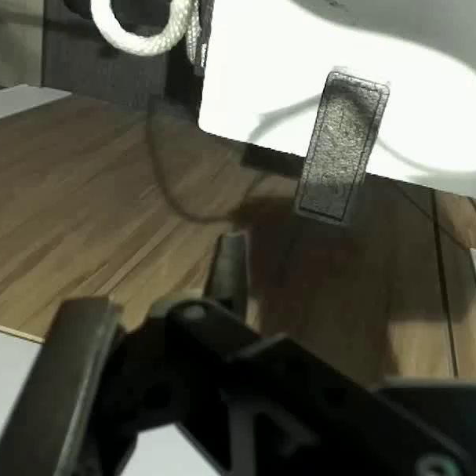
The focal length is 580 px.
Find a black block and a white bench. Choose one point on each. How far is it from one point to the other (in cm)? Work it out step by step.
Black block: pixel (343, 147), depth ~ 45.3 cm
White bench: pixel (427, 96), depth ~ 45.5 cm
Gap across the image ~ 7.8 cm
Depth gap = 45.5 - 45.3 = 0.2 cm
Straight-line distance = sqrt(gap across the image**2 + depth gap**2) = sqrt(7.8**2 + 0.2**2) = 7.8 cm
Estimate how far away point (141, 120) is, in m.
1.398
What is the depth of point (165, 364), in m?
0.112
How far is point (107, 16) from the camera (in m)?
0.530
